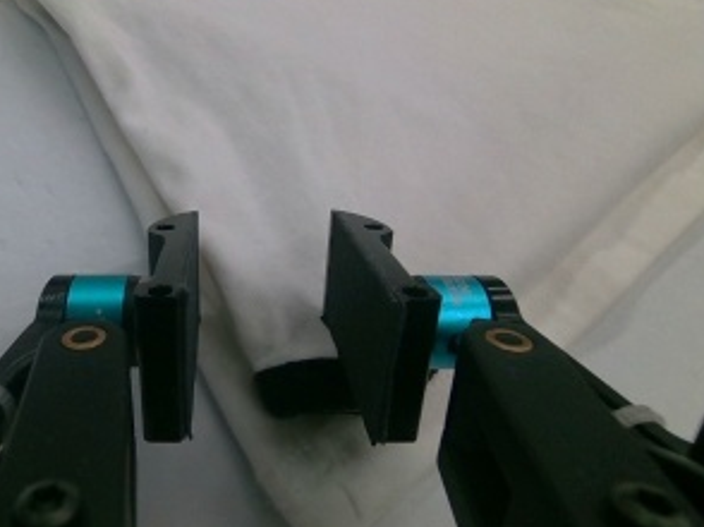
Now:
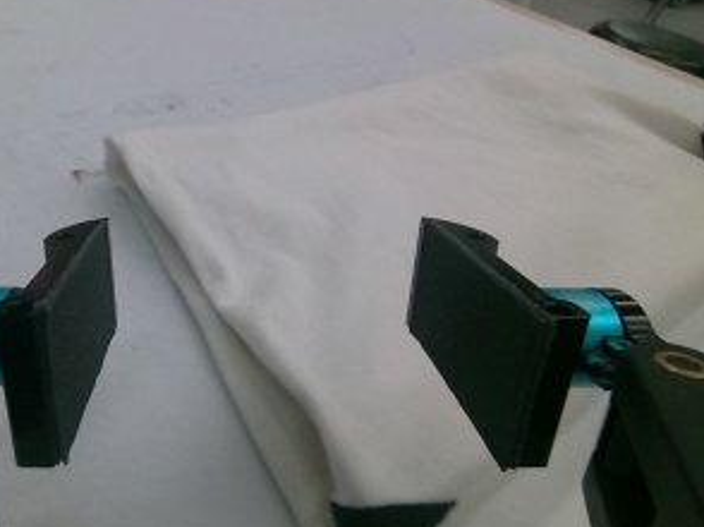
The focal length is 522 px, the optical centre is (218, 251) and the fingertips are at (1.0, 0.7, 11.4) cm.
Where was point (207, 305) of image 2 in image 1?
[150, 192]
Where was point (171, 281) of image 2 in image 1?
[104, 154]
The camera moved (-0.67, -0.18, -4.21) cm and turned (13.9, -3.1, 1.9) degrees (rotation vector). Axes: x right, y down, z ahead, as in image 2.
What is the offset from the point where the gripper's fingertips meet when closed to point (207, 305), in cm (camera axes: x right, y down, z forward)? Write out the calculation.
Match in image 1: (150, 192)
Lens distortion: small
Corrected for the turn = (150, 192) rotated by (-13.9, 3.1, -1.9) degrees = (179, 321)
Shift in x = 179 − 207 = -28 px
Pixels from centre = 179 − 218 = -39 px
Depth = (focal length × move right − pixels from centre × move ahead) ÷ shift = (522 × (-0.67) − (-39) × (-4.21)) ÷ (-28) = (-349.74 − 164.19) ÷ (-28) = -513.93 ÷ (-28) = 18.4 cm
Right of the camera = (x − centre x) × depth ÷ focal length = (207 − 218) × 18.4 ÷ 522 = -0.4 cm
Down from the camera = (y − centre y) × depth ÷ focal length = (305 − 251) × 18.4 ÷ 522 = 1.9 cm
Offset = (right, down, depth) − fingertips = (-0.4, 1.9, 18.4) − (1.0, 0.7, 11.4) = (-1.4, 1.2, 7.0) cm
Is that point where the fingertips would close? no
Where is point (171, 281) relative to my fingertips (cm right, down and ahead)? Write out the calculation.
Match in image 1: (104, 154)
Lens distortion: small
Corrected for the turn = (104, 154) rotated by (-13.9, 3.1, -1.9) degrees = (134, 285)
Shift in x = 134 − 171 = -37 px
Pixels from centre = 134 − 218 = -84 px
Depth = (focal length × move right − pixels from centre × move ahead) ÷ shift = (522 × (-0.67) − (-84) × (-4.21)) ÷ (-37) = (-349.74 − 353.64) ÷ (-37) = -703.38 ÷ (-37) = 19.0 cm
Right of the camera = (x − centre x) × depth ÷ focal length = (171 − 218) × 19.0 ÷ 522 = -1.7 cm
Down from the camera = (y − centre y) × depth ÷ focal length = (281 − 251) × 19.0 ÷ 522 = 1.1 cm
Offset = (right, down, depth) − fingertips = (-1.7, 1.1, 19.0) − (1.0, 0.7, 11.4) = (-2.7, 0.4, 7.6) cm
Is that point where the fingertips would close? no
